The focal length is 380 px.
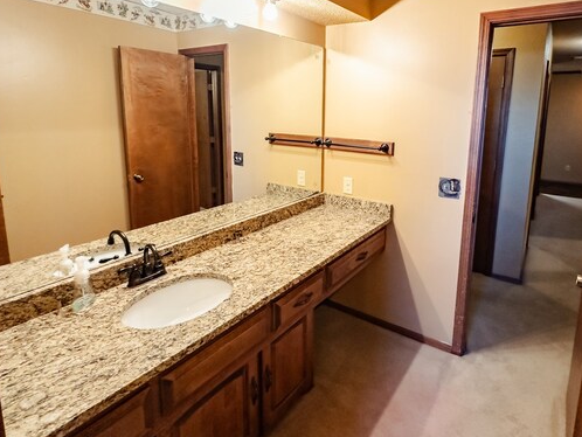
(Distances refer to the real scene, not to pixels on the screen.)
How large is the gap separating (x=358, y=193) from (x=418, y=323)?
0.96 m

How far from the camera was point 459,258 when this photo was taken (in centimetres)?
232

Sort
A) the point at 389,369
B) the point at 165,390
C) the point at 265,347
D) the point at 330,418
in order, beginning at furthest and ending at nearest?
the point at 389,369, the point at 330,418, the point at 265,347, the point at 165,390

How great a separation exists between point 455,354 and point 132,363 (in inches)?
82.2

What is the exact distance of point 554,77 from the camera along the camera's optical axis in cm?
692

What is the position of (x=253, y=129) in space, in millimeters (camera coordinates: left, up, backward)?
(231, 547, -2260)

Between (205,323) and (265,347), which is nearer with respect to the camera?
(205,323)

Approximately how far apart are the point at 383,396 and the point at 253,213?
1.24m

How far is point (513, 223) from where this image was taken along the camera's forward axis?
3.29 m

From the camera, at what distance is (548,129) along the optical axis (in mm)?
7294

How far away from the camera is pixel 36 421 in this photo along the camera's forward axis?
87cm

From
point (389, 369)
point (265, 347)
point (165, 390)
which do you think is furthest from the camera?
point (389, 369)

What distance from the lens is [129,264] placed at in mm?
1544

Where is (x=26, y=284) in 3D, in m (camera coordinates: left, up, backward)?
(0.89, -0.22, -1.28)

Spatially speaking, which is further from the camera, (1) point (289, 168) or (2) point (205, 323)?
(1) point (289, 168)

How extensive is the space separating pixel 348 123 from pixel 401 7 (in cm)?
75

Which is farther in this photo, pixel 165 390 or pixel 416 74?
pixel 416 74

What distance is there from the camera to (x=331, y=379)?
2.25m

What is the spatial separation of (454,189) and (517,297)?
1.54 metres

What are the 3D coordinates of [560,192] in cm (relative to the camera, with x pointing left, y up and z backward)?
(-508, 51, -714)

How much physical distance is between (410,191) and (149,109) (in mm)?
1615

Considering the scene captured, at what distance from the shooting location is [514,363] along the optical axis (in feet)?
7.83

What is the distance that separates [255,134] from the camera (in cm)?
229
